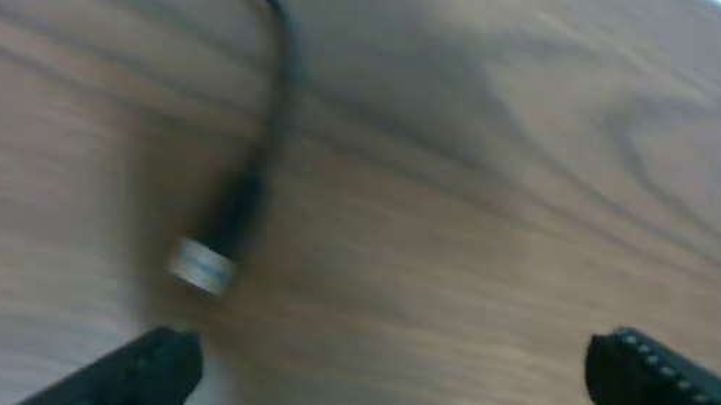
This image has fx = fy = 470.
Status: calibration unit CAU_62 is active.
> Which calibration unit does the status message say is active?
CAU_62
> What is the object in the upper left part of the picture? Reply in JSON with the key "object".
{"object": "black cable with a silver plug"}
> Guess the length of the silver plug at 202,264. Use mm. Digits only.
19
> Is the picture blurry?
Yes, the picture is blurry.
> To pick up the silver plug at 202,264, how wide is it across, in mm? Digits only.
13
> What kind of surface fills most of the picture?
A brown wood-grain surface
